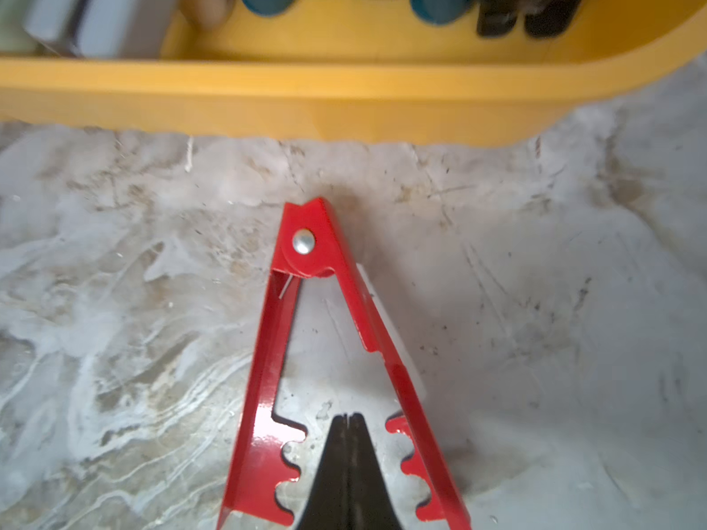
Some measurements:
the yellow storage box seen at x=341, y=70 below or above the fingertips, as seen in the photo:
above
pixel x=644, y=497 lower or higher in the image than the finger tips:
lower
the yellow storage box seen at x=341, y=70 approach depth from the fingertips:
30 mm
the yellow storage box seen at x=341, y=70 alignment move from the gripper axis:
left: 3 mm, up: 95 mm
